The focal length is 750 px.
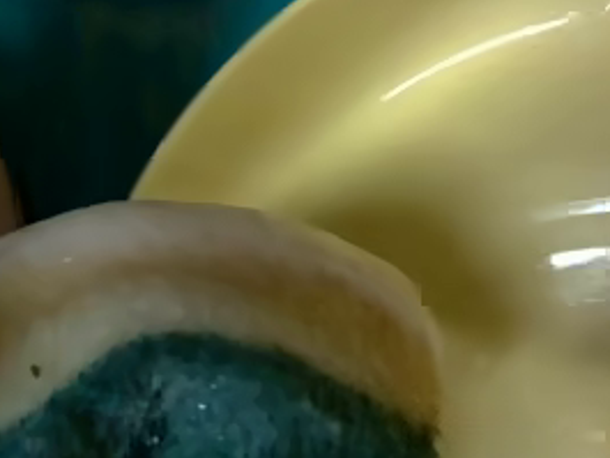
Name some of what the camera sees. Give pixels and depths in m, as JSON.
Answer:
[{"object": "sponge", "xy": [176, 417], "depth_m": 0.075}]

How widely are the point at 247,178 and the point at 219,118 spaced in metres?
0.013

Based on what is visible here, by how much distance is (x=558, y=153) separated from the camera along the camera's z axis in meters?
0.118

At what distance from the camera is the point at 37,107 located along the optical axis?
15.8 cm

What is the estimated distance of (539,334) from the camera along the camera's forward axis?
0.122 meters

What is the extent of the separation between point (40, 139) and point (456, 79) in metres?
0.089

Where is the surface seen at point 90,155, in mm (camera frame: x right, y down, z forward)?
(-45, -16, 153)

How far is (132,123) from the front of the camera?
0.149 meters

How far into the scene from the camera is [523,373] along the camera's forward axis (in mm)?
124

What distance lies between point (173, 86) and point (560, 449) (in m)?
0.091

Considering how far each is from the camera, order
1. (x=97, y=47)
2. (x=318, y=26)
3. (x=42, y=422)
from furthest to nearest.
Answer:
(x=97, y=47), (x=318, y=26), (x=42, y=422)

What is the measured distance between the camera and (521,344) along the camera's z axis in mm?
123

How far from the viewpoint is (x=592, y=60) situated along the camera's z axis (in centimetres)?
11.3

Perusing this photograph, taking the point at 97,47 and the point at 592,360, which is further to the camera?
the point at 97,47

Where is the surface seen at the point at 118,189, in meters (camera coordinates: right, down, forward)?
(-0.039, -0.008, 0.151)

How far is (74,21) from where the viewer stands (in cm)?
15.2

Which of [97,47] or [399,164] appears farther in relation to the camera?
[97,47]

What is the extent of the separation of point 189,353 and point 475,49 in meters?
0.066
